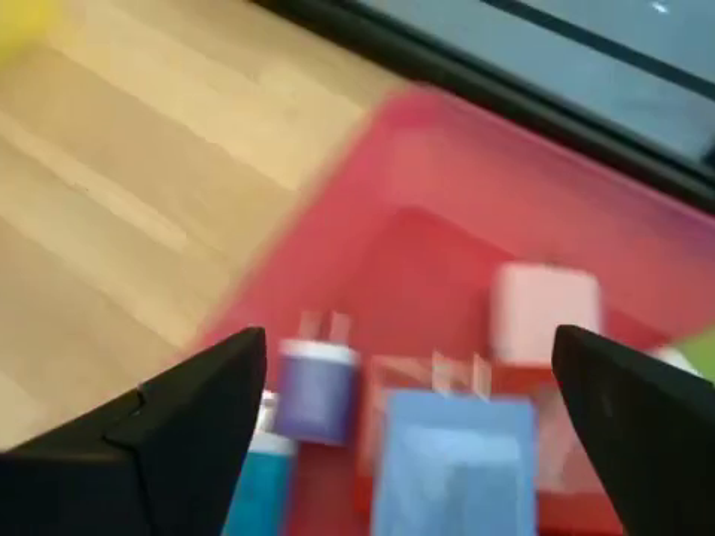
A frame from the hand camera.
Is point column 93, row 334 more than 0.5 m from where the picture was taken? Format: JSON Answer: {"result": false}
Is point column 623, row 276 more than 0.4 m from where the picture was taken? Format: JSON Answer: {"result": false}
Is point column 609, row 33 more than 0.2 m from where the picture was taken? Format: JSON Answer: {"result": true}
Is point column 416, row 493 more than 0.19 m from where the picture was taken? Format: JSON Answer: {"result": false}
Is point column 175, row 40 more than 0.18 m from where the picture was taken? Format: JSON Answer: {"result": true}
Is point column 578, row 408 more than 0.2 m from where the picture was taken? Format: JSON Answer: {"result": false}
